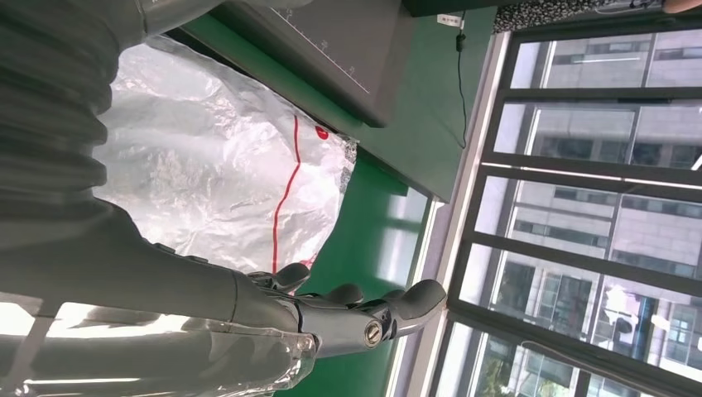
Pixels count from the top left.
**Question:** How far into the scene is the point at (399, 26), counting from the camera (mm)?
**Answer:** 433 mm from the camera.

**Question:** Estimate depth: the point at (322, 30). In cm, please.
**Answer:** The depth is 33.6 cm.

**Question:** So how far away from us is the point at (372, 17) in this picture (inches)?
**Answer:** The depth is 15.3 in.

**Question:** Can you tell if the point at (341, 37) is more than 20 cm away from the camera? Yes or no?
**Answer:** Yes

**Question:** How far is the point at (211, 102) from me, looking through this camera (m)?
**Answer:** I'd say 0.305 m.

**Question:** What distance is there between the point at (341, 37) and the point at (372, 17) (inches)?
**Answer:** roughly 2.3 in

